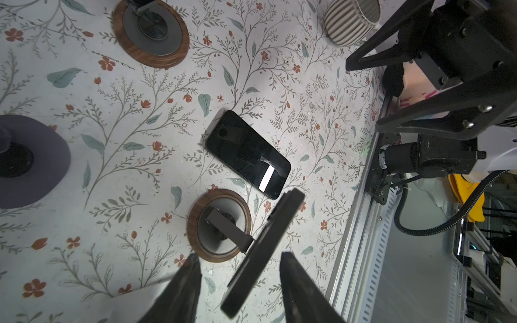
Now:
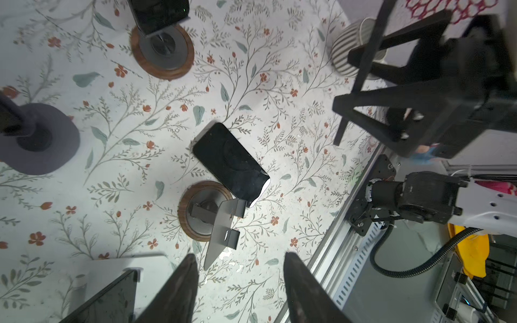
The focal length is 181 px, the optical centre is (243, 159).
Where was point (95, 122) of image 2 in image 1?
[85, 128]
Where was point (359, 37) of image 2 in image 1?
out of view
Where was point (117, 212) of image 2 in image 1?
[132, 233]
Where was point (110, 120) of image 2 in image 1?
[104, 124]
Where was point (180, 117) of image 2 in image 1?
[186, 109]
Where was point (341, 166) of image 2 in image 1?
[353, 138]
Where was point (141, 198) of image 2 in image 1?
[158, 211]
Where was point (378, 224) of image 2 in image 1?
[394, 190]
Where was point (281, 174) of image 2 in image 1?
[300, 156]
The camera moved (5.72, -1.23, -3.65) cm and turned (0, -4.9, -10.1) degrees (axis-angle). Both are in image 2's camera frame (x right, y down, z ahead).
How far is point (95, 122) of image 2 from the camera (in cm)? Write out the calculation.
Match in image 1: (85, 128)
Lens distortion: small
With the camera's turn undone = (85, 128) rotated by (0, 4.9, 10.1) degrees = (118, 106)
Shift in x = 118 - 95 = 23 px
Pixels from centre = 118 - 243 = -125 px
Depth = (focal length × move right - pixels from centre × move ahead) / shift = (181 × 5.72 - (-125) × (-3.65)) / 23 = (1035.32 - 456.25) / 23 = 579.07 / 23 = 25.2 cm
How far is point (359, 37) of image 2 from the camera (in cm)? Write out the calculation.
Match in image 1: out of view, so can't triangulate
Estimated depth ≈ 35.4 cm
